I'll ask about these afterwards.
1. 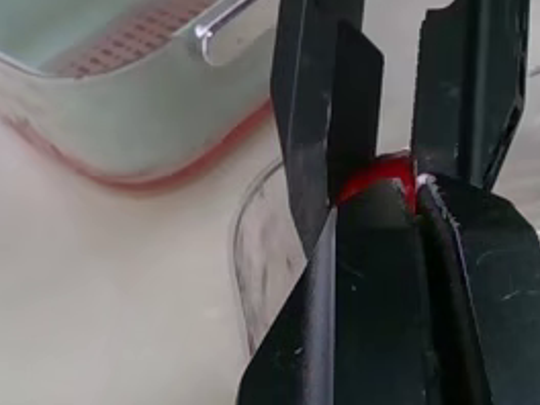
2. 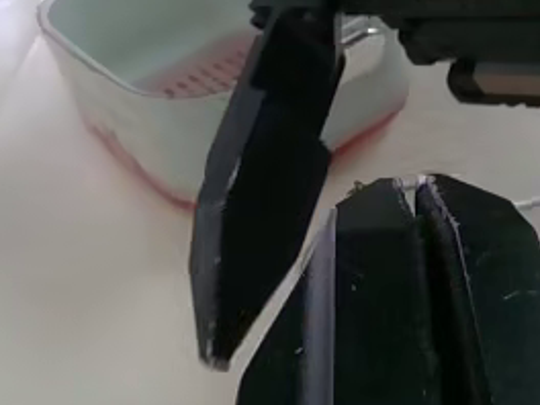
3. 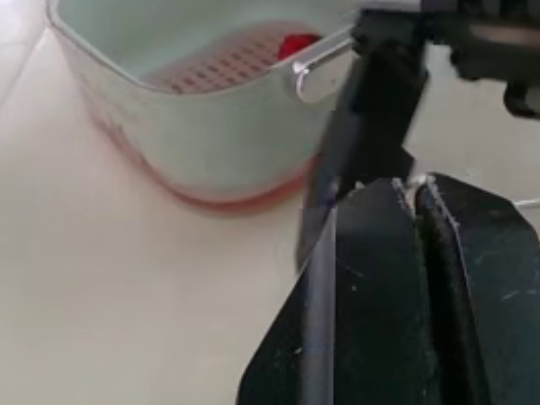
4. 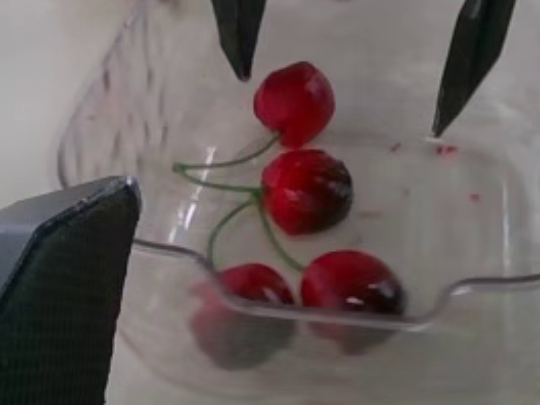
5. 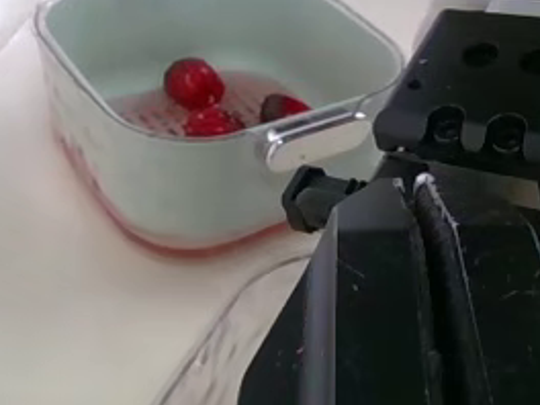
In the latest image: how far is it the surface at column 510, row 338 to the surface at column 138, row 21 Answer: Estimated: 39.4 cm.
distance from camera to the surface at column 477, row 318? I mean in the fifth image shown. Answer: Somewhere near 6.3 cm.
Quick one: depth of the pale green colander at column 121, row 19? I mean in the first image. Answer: Approximately 43.4 cm.
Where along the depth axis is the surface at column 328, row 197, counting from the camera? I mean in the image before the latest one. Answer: 26.9 cm, roughly.
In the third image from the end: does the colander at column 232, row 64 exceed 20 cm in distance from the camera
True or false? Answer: True
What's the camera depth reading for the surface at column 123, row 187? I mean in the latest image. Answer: Roughly 34.0 cm.
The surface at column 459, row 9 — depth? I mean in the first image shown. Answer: Its depth is about 13.0 cm.
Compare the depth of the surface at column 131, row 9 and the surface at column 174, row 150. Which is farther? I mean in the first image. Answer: The more distant is the surface at column 131, row 9.
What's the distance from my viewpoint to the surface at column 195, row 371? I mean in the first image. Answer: Somewhere near 28.5 cm.
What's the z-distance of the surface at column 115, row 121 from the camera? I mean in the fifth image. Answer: I'd estimate 31.9 cm.
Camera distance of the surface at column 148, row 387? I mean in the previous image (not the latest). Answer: About 24.4 cm.
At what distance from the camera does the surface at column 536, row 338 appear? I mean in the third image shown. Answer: The camera is 6.3 cm from the surface at column 536, row 338.
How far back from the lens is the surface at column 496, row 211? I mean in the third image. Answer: Approximately 7.8 cm.
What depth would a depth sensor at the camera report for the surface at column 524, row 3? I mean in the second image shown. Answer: The depth is 13.8 cm.
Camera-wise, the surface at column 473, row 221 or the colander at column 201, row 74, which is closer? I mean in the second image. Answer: the surface at column 473, row 221
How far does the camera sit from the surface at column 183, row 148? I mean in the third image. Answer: It's about 33.1 cm away.
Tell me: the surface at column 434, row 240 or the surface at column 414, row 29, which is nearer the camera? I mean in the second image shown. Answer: It's the surface at column 434, row 240.
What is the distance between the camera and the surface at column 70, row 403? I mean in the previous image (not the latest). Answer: It's roughly 8.0 cm from the lens.
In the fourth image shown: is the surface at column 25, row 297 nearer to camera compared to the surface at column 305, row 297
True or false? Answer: True
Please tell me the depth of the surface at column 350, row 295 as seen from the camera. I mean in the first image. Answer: About 6.8 cm.
